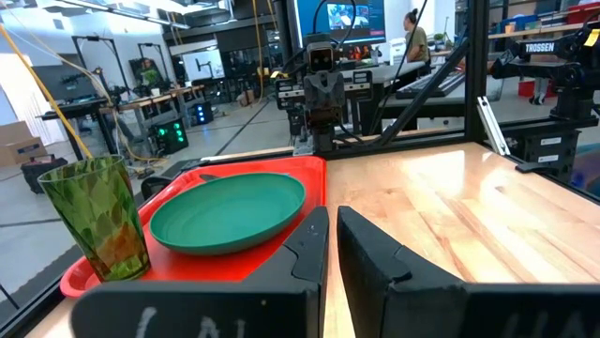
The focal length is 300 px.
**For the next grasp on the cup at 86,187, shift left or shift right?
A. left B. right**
A

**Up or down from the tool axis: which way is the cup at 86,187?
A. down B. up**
A

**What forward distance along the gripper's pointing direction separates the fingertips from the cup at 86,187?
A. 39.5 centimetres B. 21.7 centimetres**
B

